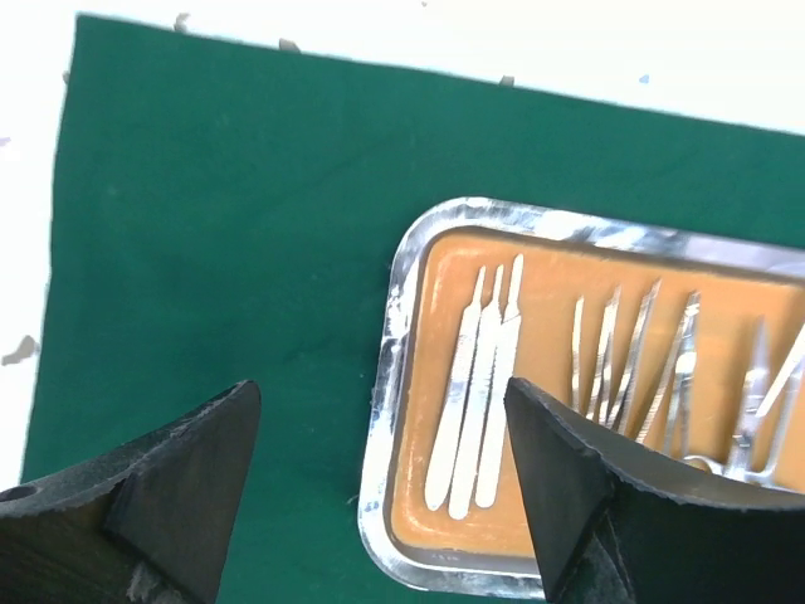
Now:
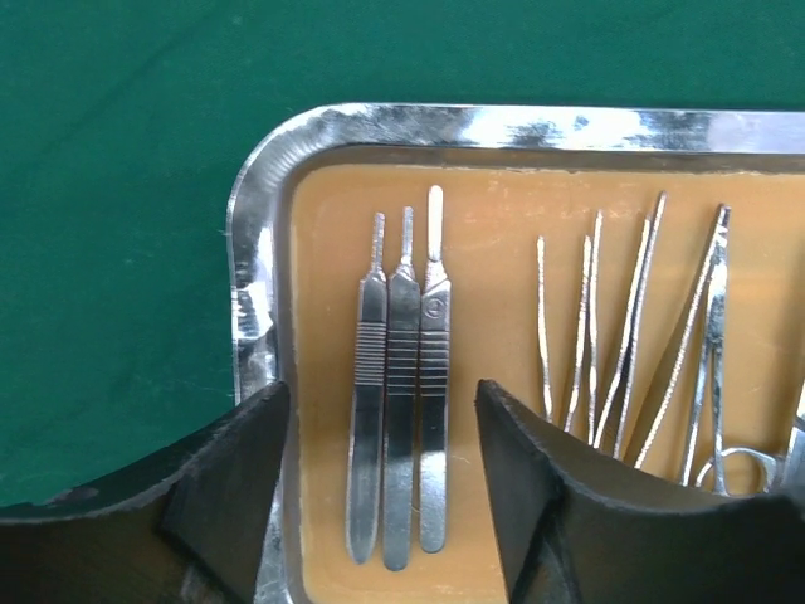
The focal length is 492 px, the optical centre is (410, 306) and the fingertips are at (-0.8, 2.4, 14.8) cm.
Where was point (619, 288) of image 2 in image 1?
[624, 337]
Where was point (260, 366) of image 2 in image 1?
[395, 355]
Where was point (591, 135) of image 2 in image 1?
[616, 239]
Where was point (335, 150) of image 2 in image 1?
[463, 226]
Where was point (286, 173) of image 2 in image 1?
[432, 235]
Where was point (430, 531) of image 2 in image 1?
[484, 493]
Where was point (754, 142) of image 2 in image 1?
[713, 256]
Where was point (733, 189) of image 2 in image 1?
[699, 284]
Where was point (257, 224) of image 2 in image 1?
[409, 264]
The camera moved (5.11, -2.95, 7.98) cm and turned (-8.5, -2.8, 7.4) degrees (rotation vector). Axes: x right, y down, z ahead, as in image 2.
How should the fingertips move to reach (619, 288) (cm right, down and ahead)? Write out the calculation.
In image 1: (624, 337)
Lens distortion: small
With the camera's turn undone = (624, 337) rotated by (8.5, 2.8, -7.4) degrees = (652, 234)
Disparity in y = 234 − 288 = -54 px
Pixels from centre = 234 − 306 = -72 px
Depth = (focal length × move down − pixels from centre × move ahead) ÷ disparity = (492 × (-2.95) − (-72) × 7.98) ÷ (-54) = (-1451.4 − (-574.56)) ÷ (-54) = -876.84 ÷ (-54) = 16.2 cm
Right of the camera = (x − centre x) × depth ÷ focal length = (619 − 410) × 16.2 ÷ 492 = 6.9 cm
Down from the camera = (y − centre y) × depth ÷ focal length = (288 − 306) × 16.2 ÷ 492 = -0.6 cm
Offset = (right, down, depth) − fingertips = (6.9, -0.6, 16.2) − (-0.8, 2.4, 14.8) = (7.7, -3.0, 1.4) cm
Between the fingers? no
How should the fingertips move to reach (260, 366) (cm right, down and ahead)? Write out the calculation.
In image 1: (395, 355)
Lens distortion: small
With the camera's turn undone = (395, 355) rotated by (8.5, 2.8, -7.4) degrees = (421, 282)
Disparity in x = 421 − 260 = 161 px
Pixels from centre = 421 − 410 = 11 px
Depth = (focal length × move right − pixels from centre × move ahead) ÷ disparity = (492 × 5.11 − 11 × 7.98) ÷ 161 = (2514.12 − 87.78) ÷ 161 = 2426.34 ÷ 161 = 15.1 cm
Right of the camera = (x − centre x) × depth ÷ focal length = (260 − 410) × 15.1 ÷ 492 = -4.6 cm
Down from the camera = (y − centre y) × depth ÷ focal length = (366 − 306) × 15.1 ÷ 492 = 1.8 cm
Offset = (right, down, depth) − fingertips = (-4.6, 1.8, 15.1) − (-0.8, 2.4, 14.8) = (-3.8, -0.6, 0.3) cm
Between the fingers? maybe
